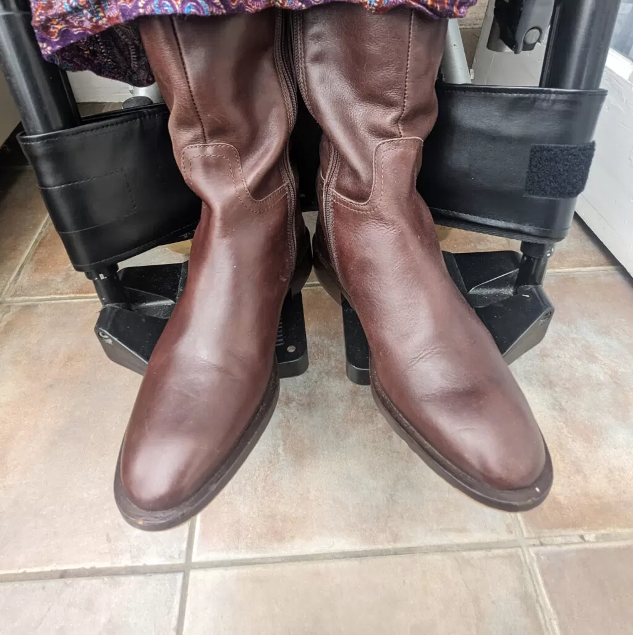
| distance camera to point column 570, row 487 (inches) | 28.7 |
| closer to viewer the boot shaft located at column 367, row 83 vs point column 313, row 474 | boot shaft located at column 367, row 83 |
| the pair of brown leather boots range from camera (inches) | 26.0 |
